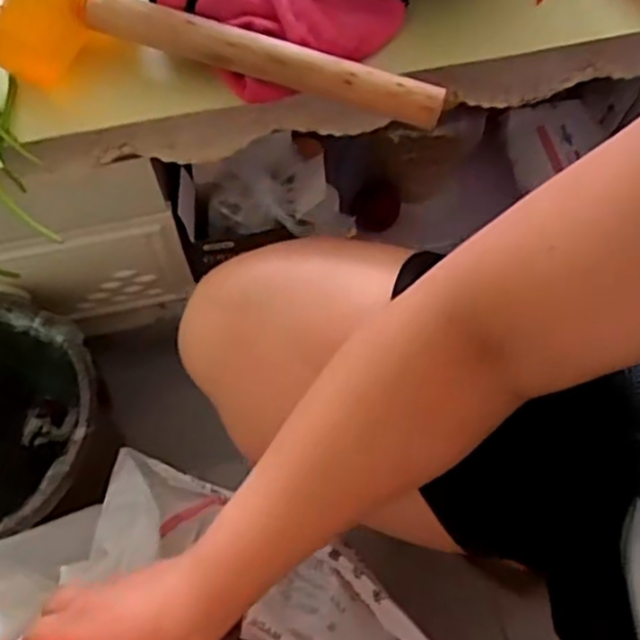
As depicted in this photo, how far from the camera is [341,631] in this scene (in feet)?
1.704

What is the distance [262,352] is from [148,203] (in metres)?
0.259

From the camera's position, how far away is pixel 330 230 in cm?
70.6

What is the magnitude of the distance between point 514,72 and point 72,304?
49.9 cm

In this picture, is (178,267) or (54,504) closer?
(54,504)

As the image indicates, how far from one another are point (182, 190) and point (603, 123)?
20.09 inches

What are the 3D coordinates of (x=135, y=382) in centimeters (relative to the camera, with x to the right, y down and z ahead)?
(-22.5, 7.4, 87.5)

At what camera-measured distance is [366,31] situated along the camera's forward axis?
0.496 meters

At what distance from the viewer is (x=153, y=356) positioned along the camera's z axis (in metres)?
0.860

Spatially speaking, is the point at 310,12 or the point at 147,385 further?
the point at 147,385

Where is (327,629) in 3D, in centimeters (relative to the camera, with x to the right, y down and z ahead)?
(0.5, 21.5, 51.6)

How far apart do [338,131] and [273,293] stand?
16.7 cm

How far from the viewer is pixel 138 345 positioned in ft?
2.767

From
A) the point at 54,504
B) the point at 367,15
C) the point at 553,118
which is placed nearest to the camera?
the point at 367,15

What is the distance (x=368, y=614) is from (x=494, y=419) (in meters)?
0.226

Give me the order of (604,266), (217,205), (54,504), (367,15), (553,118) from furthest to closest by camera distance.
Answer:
(553,118)
(217,205)
(54,504)
(367,15)
(604,266)

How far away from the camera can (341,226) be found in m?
0.711

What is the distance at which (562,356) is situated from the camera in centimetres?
34.3

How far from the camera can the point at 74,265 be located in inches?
27.56

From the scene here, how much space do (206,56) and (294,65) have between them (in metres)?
0.063

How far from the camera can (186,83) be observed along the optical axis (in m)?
0.498

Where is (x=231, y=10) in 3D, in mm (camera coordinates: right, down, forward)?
(-62, -216, 480)

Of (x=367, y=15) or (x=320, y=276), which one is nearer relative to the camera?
(x=320, y=276)
